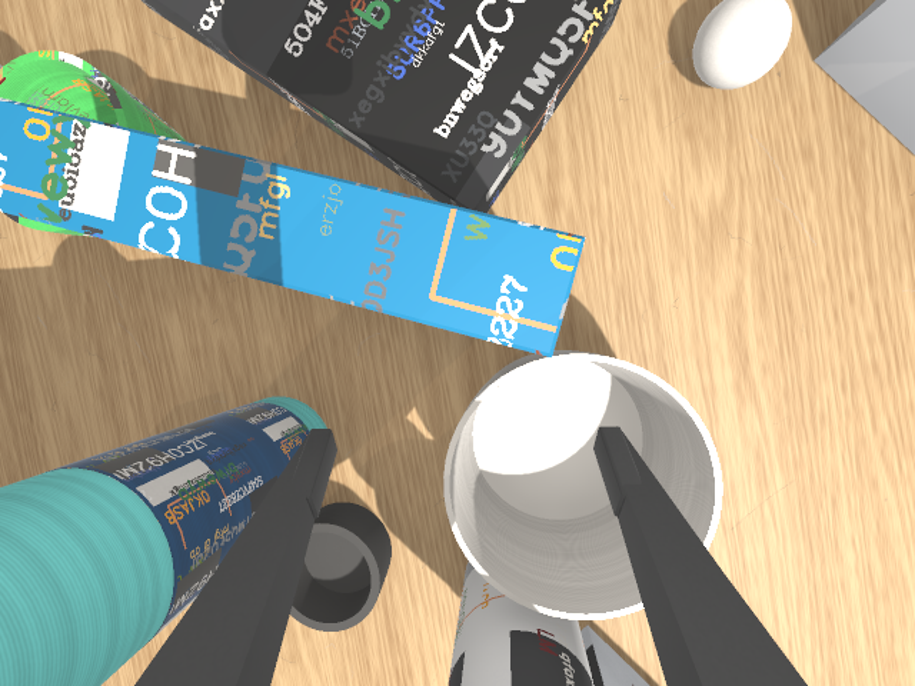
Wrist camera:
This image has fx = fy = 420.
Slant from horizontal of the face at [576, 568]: 87 deg
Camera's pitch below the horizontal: 83 deg
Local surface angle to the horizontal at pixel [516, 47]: 0 deg
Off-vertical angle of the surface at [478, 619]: 0 deg
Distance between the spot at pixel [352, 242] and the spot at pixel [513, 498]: 0.141 m
